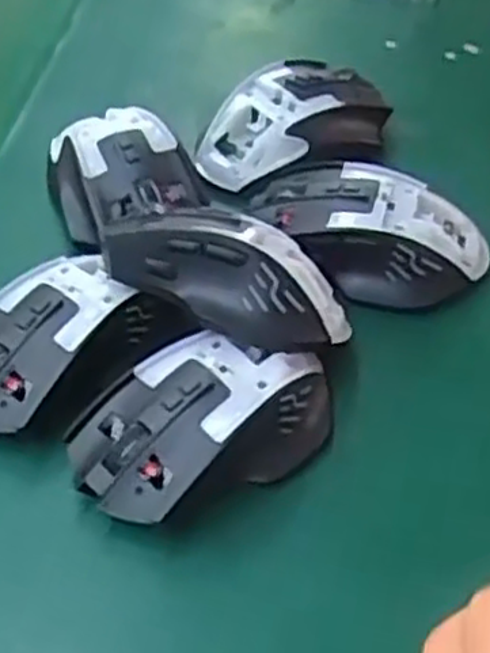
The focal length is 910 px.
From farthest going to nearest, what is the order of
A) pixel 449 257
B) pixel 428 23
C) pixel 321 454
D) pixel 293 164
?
1. pixel 428 23
2. pixel 293 164
3. pixel 449 257
4. pixel 321 454

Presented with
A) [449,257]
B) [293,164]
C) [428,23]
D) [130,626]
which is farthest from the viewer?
[428,23]

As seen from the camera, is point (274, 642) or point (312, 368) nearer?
point (274, 642)

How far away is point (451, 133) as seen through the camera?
1.793ft

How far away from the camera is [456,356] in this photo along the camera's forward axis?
0.424 meters

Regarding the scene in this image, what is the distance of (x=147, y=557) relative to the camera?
0.345 meters

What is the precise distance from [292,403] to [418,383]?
0.225 ft

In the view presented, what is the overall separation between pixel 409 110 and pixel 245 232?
214 millimetres

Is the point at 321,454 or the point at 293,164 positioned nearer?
the point at 321,454

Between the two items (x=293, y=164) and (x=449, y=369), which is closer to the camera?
(x=449, y=369)

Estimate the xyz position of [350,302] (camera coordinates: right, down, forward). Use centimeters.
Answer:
(5.0, -1.2, 43.7)

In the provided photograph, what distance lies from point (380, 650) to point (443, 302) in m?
0.173

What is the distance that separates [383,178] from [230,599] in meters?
0.220

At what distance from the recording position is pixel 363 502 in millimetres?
374

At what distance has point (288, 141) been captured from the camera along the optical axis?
48.5 cm

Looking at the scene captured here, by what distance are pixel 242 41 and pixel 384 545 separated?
37.6cm

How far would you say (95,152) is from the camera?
46.4 cm

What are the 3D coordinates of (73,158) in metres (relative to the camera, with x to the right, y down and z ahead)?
(-0.088, -0.087, 0.463)

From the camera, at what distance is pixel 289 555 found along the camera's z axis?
1.157 feet

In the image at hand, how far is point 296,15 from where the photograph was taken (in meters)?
0.632

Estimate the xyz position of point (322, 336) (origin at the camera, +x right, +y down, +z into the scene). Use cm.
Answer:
(3.2, 0.4, 38.9)

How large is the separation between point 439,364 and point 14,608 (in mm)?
211

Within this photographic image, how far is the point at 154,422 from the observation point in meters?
0.353
